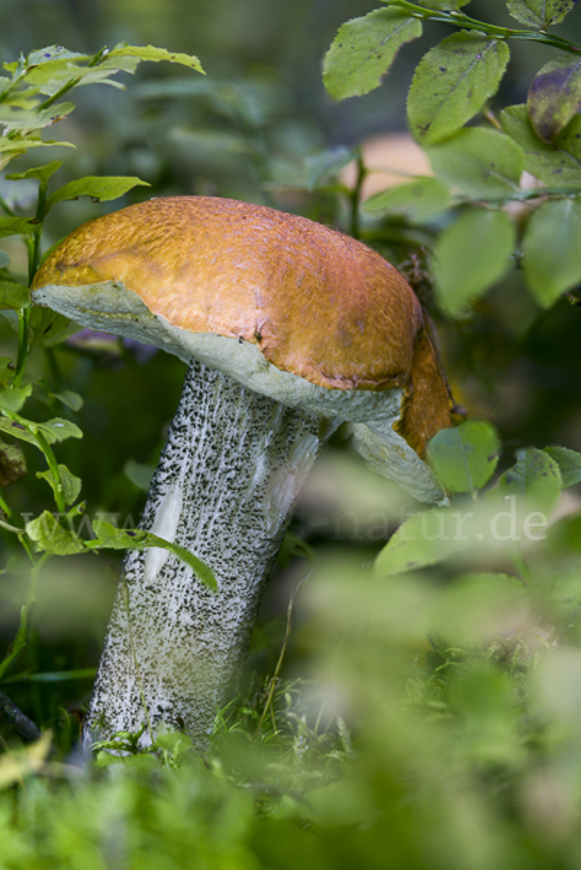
Input: How far off is the white speckled stem @ (218, 525) from the green leaf @ (148, 541)? Tell me briefly.
Output: Around 53 mm.
Input: Along the viewing direction, how far away is the thin stem of plant @ (281, 656)? Tell me briefly.
Output: Around 228 mm.
Input: What's the distance between the orange mushroom cap @ (268, 293) and the thin stem of plant @ (281, 656)? Tell me briefly.
Output: Approximately 111 mm.
Input: From the camera's point of view, which is nearer: the white speckled stem @ (218, 525) or the orange mushroom cap? Answer in a sentence.
Output: Pretty sure it's the orange mushroom cap.
Input: What's the camera's distance to the green leaf @ (148, 541)? Tell me briefly.
Output: Somewhere near 185 mm.
